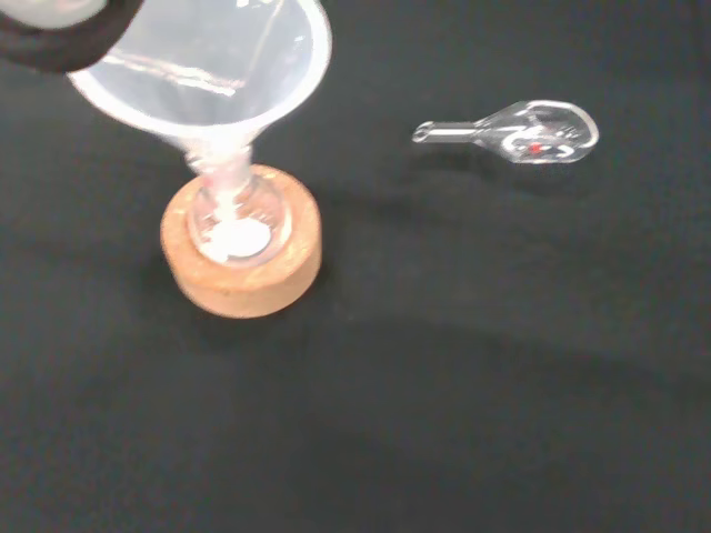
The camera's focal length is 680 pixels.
Tell me: point 311,495 or point 20,140, which is nearer the camera? Reply in plain English.
That would be point 311,495.
From this vantage point, how far off is point 589,239 (centimetres)? Reply in plain English.
38.7 cm, roughly.
How far is point 92,170 from me, looking through this camera (centimetres)? Reply in plain English.
It's about 39.4 cm away.
What is the Euclidean distance between point 518,293 and point 500,210 (centimetres)? Reply in plain English.
That's roughly 5.5 cm.
How far away from the viewer does point 518,293 sit (centimetres)? Reply in plain English.
It's roughly 36.6 cm from the lens.
